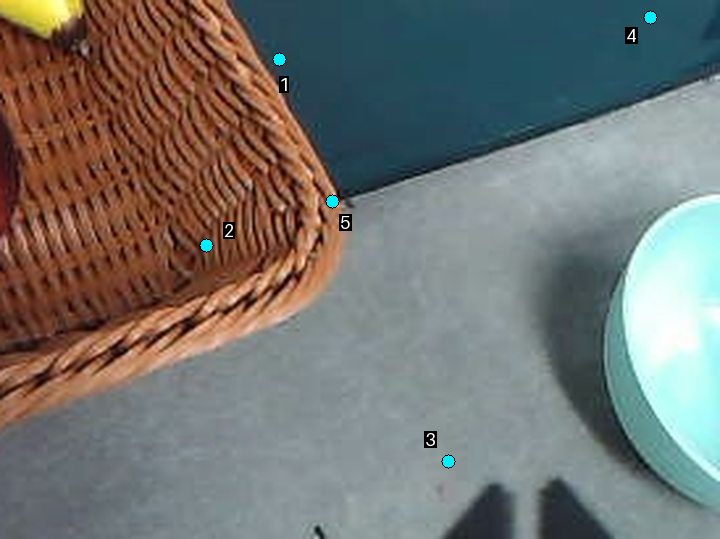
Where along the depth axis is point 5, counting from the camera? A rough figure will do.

0.37 meters

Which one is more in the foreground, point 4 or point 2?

Point 2

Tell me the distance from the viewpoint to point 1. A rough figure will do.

0.46 meters

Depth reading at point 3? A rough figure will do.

0.41 meters

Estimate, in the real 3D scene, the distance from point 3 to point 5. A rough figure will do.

0.10 meters

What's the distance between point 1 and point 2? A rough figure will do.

0.10 meters

